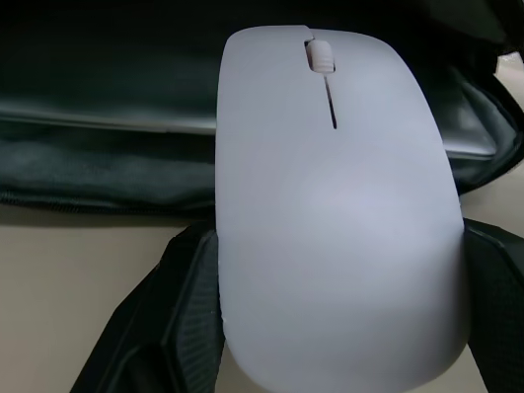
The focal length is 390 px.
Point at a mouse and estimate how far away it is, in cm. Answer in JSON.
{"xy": [344, 293], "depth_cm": 7.9}
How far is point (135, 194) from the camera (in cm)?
16.3
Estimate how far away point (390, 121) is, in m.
0.098
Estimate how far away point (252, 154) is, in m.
0.090
